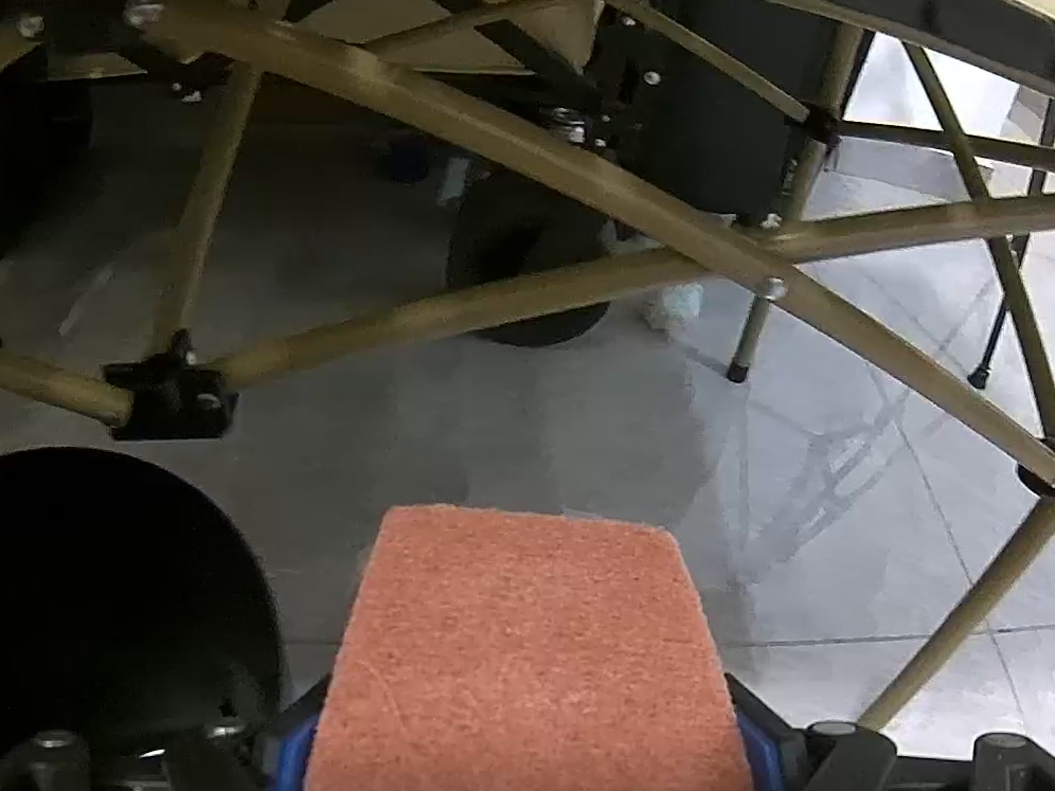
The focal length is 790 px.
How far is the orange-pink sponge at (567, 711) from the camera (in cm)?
11.6
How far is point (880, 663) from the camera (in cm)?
60.5
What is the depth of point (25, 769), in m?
0.08
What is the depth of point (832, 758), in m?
0.09
